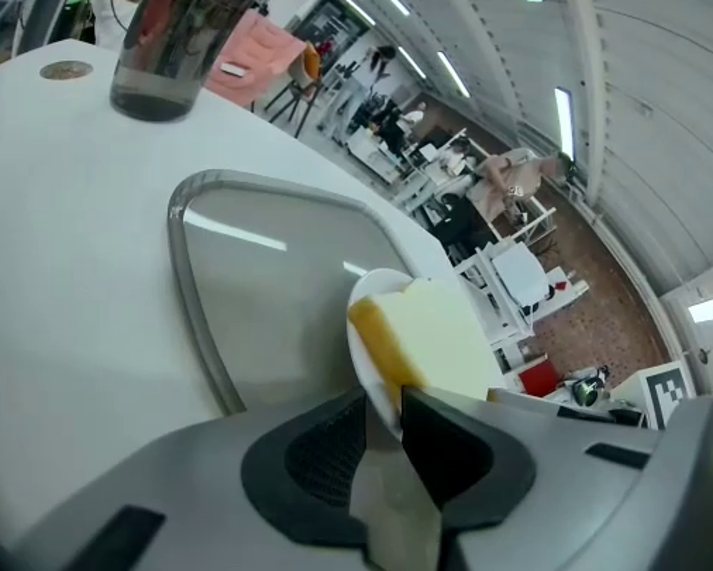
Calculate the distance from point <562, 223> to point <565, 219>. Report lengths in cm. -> approximately 10.0 centimetres
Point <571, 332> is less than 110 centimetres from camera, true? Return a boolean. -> false
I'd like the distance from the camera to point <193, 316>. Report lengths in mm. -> approximately 92 millimetres
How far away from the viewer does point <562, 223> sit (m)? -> approximately 2.517 metres
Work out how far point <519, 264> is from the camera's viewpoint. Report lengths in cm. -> approximately 110.2 centimetres
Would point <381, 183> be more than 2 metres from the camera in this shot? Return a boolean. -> true
